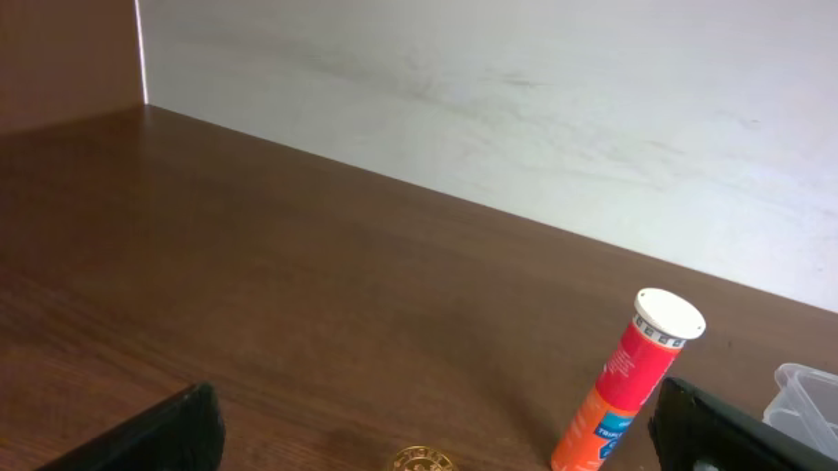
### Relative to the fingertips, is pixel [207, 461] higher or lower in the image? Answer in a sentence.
In the image, pixel [207, 461] appears lower than the fingertips.

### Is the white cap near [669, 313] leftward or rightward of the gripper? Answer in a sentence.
With respect to the fingers, the white cap near [669, 313] is located on the right.

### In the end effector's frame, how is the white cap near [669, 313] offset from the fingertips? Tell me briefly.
Go 4.3 inches right, 2.0 inches down and 4.2 inches forward.

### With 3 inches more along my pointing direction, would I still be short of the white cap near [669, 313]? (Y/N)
Y.

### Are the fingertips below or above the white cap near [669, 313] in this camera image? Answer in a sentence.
In the camera image, the fingertips are below the white cap near [669, 313].

